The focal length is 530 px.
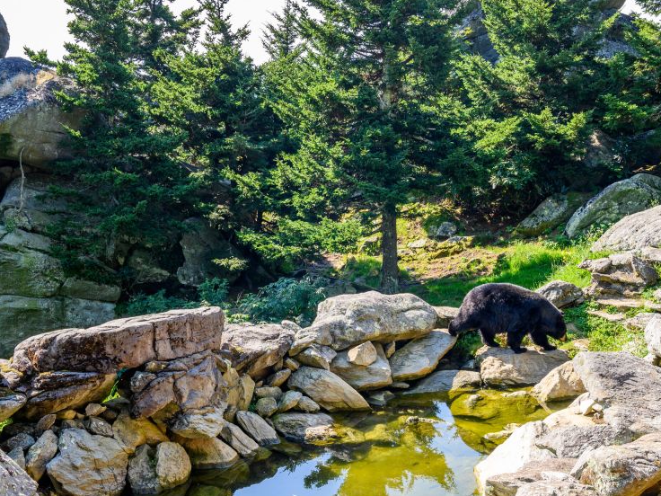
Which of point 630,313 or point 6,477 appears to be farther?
point 630,313

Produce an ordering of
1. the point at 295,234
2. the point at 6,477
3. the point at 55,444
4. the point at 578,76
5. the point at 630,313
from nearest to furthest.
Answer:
the point at 6,477 < the point at 55,444 < the point at 630,313 < the point at 295,234 < the point at 578,76

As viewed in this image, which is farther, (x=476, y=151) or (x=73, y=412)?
(x=476, y=151)

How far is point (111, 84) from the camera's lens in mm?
16297

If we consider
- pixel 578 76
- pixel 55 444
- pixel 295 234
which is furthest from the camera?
pixel 578 76

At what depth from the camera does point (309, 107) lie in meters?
15.7

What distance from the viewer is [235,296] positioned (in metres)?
16.8

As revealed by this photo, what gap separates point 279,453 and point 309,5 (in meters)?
12.8

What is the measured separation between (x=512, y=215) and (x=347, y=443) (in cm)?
1279

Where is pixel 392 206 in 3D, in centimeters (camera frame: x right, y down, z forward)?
(177, -118, 1504)

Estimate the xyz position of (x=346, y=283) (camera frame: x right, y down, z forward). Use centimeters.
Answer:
(49, 106, 1578)

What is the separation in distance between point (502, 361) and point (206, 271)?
10263 millimetres

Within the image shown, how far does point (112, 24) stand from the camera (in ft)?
55.6

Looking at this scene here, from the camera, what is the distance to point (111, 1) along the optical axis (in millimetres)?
17841

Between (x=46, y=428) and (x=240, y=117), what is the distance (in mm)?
12309

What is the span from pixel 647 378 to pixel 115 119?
16.1 meters

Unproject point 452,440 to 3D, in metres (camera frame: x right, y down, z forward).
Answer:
(1.91, 3.01, 8.13)

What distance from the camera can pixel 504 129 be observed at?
15.3m

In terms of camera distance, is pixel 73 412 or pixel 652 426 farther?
pixel 73 412

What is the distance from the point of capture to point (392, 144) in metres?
15.2

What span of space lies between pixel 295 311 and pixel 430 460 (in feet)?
21.6

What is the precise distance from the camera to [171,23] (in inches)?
888

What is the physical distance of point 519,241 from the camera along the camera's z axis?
16.9 meters
